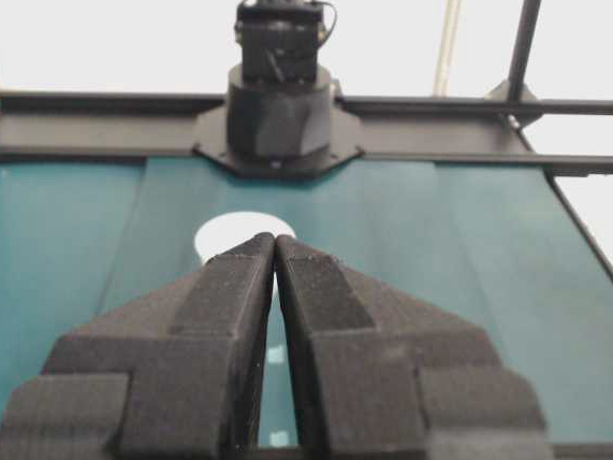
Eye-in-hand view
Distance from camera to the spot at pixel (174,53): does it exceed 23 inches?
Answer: Yes
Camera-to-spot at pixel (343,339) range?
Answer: Approximately 3.7 inches
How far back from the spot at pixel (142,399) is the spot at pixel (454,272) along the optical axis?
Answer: Approximately 20.2 inches
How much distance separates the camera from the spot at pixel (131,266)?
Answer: Approximately 23.0 inches
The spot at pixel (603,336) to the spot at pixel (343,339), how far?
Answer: Approximately 19.7 inches
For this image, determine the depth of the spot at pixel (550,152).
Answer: Approximately 32.7 inches
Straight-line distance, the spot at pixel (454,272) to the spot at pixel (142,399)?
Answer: Approximately 21.0 inches
